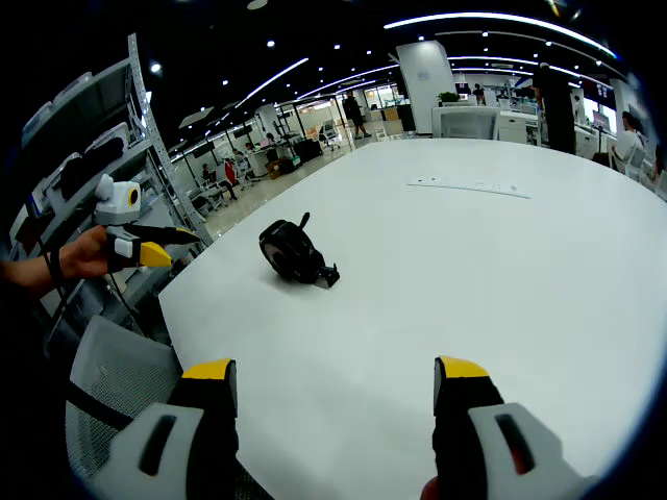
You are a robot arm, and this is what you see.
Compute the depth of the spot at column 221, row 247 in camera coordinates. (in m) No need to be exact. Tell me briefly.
Close to 0.53 m.

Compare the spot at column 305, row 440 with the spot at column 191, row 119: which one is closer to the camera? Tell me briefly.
The nearer one is the spot at column 305, row 440.

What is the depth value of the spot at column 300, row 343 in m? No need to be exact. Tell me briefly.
Around 0.24 m.

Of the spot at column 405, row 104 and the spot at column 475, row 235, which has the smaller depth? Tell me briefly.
That would be the spot at column 475, row 235.

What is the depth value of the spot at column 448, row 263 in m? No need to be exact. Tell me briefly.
0.27 m or so.

